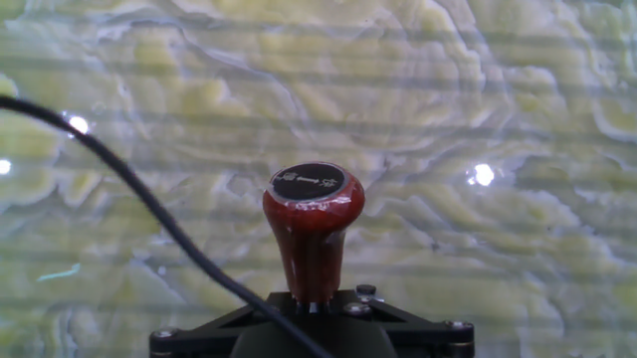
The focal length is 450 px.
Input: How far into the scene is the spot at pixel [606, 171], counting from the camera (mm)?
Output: 384
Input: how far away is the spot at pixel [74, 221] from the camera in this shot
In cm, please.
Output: 37.4
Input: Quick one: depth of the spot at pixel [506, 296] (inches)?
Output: 15.1
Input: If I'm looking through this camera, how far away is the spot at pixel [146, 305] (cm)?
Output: 37.7
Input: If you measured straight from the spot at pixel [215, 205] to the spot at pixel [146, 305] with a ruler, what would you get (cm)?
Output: 10.1
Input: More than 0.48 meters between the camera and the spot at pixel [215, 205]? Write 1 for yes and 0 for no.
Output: 0
